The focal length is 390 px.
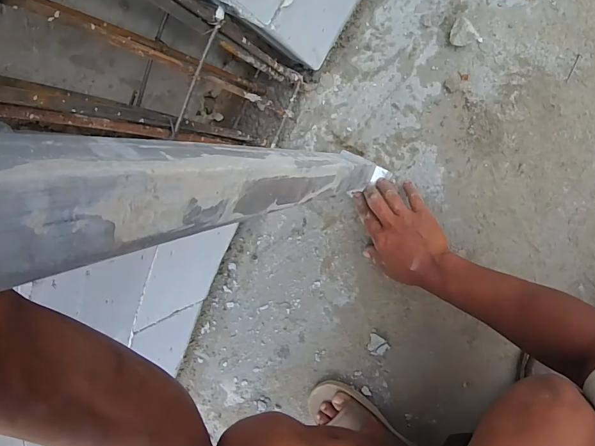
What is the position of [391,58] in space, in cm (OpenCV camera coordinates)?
(13.6, -25.0, 54.8)

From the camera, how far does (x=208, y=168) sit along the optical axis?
17.4 cm

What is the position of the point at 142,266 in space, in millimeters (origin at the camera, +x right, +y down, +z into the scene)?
(-190, 55, 450)

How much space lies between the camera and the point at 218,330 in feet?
2.304

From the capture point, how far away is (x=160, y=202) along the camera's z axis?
15.0 centimetres

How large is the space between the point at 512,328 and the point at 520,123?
299 millimetres

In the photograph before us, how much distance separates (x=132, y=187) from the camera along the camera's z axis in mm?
131

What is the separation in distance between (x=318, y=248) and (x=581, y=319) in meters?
0.405

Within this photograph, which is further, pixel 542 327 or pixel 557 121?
pixel 557 121

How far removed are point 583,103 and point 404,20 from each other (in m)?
0.305

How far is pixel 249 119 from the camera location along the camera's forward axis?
2.080 ft

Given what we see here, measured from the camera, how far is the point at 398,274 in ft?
1.632

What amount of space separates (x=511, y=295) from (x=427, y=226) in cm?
15.9

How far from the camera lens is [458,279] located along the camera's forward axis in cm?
42.2

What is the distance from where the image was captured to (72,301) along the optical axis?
0.351 metres

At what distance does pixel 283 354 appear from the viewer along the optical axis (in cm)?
65.9

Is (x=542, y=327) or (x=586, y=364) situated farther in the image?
(x=542, y=327)

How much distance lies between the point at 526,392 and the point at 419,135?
0.405m

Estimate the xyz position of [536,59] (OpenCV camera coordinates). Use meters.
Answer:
(0.343, -0.240, 0.462)

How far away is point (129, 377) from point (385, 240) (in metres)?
0.381

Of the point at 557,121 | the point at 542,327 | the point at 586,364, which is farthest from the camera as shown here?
the point at 557,121

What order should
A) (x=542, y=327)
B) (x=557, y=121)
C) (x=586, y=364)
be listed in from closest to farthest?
(x=586, y=364) → (x=542, y=327) → (x=557, y=121)
